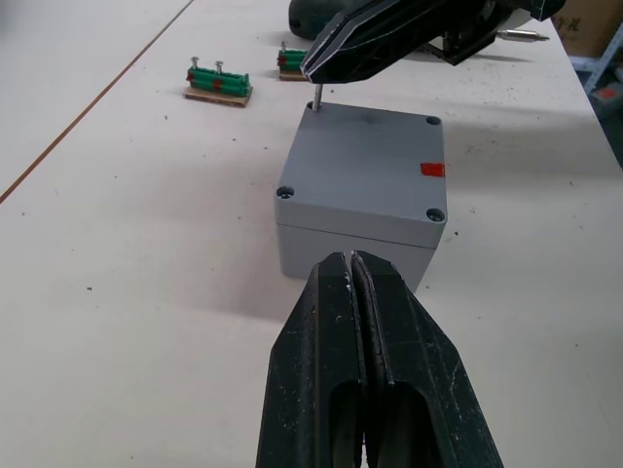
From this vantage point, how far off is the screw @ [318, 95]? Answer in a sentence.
The distance between the camera and the screw @ [318, 95] comes out to 18.2 centimetres.
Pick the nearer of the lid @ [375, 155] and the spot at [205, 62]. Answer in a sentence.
Looking at the lid @ [375, 155] and the spot at [205, 62], the camera sits closer to the lid @ [375, 155].
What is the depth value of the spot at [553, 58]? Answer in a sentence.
The estimated depth of the spot at [553, 58] from the camera is 36.1 centimetres.
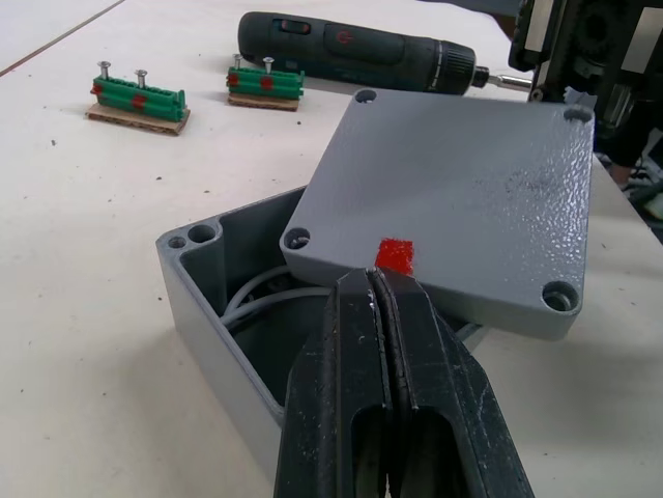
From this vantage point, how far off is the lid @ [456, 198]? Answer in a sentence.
The distance between the camera and the lid @ [456, 198] comes out to 11.1 centimetres.
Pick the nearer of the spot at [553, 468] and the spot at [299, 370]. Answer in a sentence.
Looking at the spot at [553, 468] and the spot at [299, 370], the camera sits closer to the spot at [299, 370].
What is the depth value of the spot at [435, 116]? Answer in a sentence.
The estimated depth of the spot at [435, 116] from the camera is 13.2 centimetres.
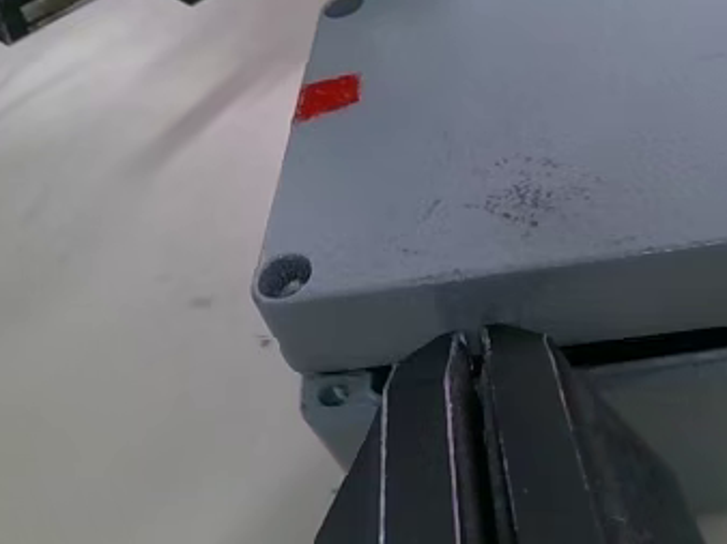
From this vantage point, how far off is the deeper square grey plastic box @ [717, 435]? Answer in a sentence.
The distance between the camera and the deeper square grey plastic box @ [717, 435] comes out to 10.9 centimetres.
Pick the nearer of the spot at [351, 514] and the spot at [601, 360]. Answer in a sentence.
Looking at the spot at [351, 514] and the spot at [601, 360], the camera sits closer to the spot at [351, 514].
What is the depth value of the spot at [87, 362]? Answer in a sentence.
The estimated depth of the spot at [87, 362] from the camera is 17.9 centimetres.
